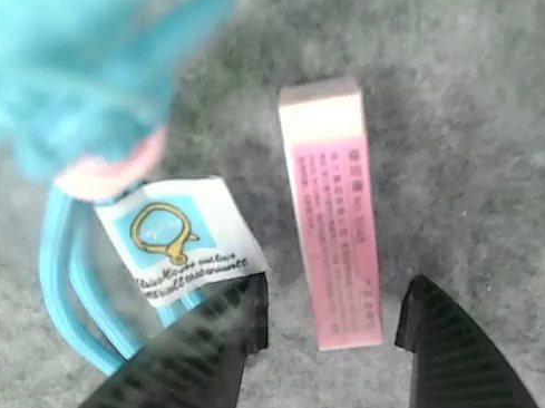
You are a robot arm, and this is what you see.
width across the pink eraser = 0.6 in
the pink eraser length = 2.5 in
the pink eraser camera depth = 4.3 in
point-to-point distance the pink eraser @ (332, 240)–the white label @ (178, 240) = 1.4 in
